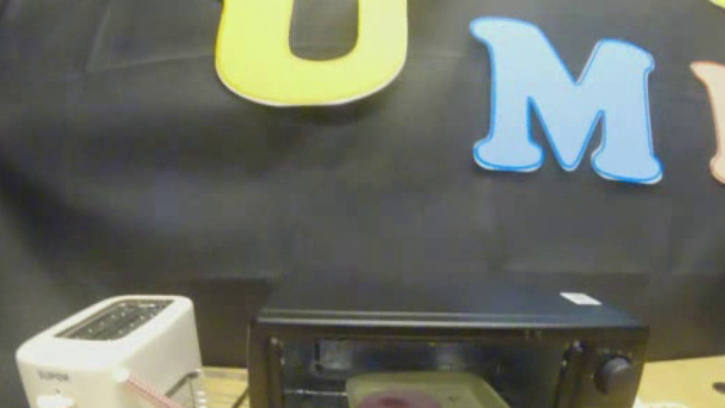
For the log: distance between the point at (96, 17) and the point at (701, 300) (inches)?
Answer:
Straight line: 52.0 in.
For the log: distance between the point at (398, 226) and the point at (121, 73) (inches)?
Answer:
Straight line: 21.9 in.
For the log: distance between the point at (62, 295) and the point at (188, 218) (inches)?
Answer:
Straight line: 11.7 in.
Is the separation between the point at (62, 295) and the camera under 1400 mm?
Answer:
Yes
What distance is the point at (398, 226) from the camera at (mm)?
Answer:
Its depth is about 683 mm.
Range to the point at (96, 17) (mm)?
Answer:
Looks like 678 mm.
